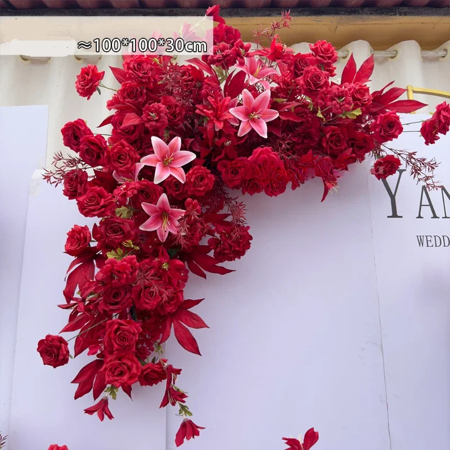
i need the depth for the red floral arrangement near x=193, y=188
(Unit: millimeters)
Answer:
1571 mm.
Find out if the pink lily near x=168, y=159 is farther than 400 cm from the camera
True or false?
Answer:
False.
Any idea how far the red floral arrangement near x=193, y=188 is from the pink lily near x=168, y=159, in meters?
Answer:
0.099 m.
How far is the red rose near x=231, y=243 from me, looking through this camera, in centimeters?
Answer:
161.0 cm.
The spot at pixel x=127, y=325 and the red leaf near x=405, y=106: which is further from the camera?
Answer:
The red leaf near x=405, y=106.
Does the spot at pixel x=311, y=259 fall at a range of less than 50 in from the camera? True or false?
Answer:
False.
